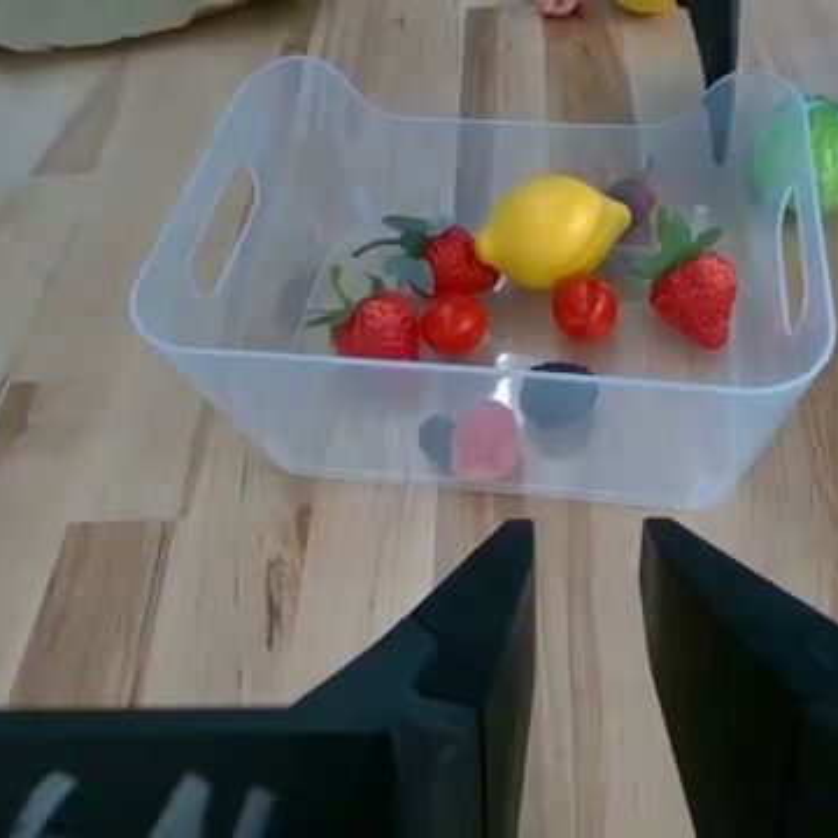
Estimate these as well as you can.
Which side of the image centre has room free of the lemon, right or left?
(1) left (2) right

(1) left

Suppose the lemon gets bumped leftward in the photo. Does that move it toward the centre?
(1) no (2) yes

(2) yes

